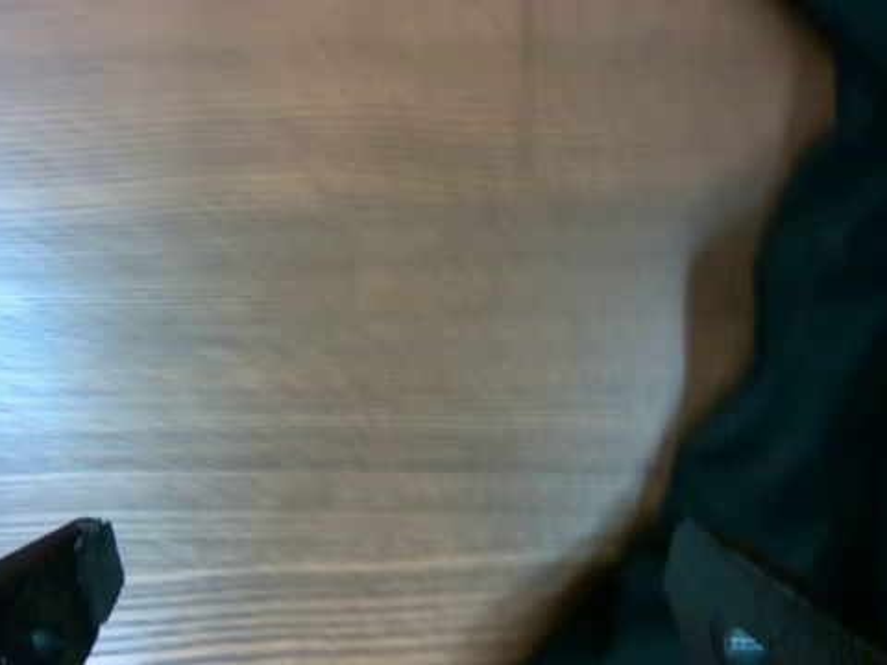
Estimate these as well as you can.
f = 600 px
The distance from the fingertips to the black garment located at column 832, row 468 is 7.1 inches.
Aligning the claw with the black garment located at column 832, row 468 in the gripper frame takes 5.7 inches to the right and 2.1 inches down.
